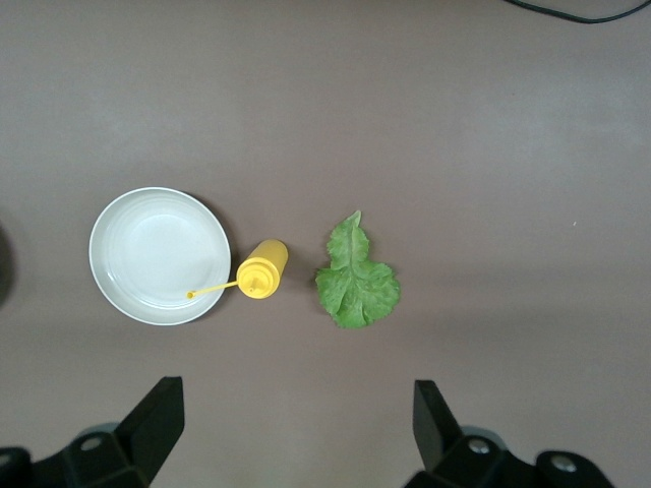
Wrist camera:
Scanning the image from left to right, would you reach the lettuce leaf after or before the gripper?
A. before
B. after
B
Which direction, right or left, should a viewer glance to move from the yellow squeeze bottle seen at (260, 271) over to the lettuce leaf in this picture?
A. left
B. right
B
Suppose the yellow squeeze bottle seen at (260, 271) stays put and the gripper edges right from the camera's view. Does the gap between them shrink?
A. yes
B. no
B
